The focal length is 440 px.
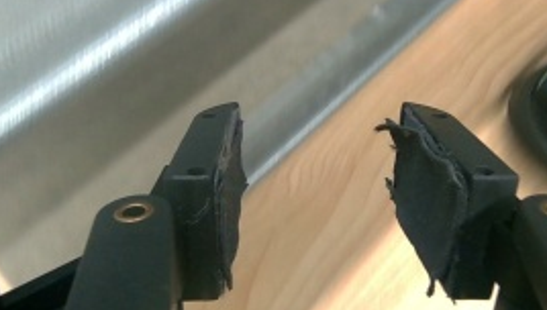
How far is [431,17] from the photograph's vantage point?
0.357 m

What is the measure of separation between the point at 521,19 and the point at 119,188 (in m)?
0.346

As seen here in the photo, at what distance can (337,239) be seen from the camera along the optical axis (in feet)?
0.938

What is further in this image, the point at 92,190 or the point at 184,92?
the point at 184,92

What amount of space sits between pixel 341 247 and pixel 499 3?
255mm

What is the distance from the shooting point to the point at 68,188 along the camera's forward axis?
0.978ft

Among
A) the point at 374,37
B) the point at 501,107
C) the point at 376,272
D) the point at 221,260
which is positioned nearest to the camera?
the point at 221,260

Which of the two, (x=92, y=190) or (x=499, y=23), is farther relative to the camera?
(x=499, y=23)

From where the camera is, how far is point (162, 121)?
31.9 centimetres

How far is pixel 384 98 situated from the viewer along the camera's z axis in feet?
1.078

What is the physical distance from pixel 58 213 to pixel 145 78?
11.3 centimetres

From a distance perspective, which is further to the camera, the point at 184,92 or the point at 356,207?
the point at 184,92

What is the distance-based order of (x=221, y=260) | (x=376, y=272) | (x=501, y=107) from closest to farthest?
1. (x=221, y=260)
2. (x=376, y=272)
3. (x=501, y=107)

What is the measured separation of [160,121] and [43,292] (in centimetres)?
25.7

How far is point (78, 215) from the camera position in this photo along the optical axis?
0.291m

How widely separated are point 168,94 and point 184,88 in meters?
0.013

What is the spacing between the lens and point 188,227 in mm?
82

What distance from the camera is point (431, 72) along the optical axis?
33.9cm

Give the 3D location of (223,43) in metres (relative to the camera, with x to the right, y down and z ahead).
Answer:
(-0.039, -0.087, 0.346)

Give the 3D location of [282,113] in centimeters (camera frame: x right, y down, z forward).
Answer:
(0.7, -3.1, 32.2)

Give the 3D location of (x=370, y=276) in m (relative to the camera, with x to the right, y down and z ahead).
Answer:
(0.061, 0.076, 0.276)

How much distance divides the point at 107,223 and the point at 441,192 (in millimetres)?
62

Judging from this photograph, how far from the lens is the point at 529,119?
0.289 meters
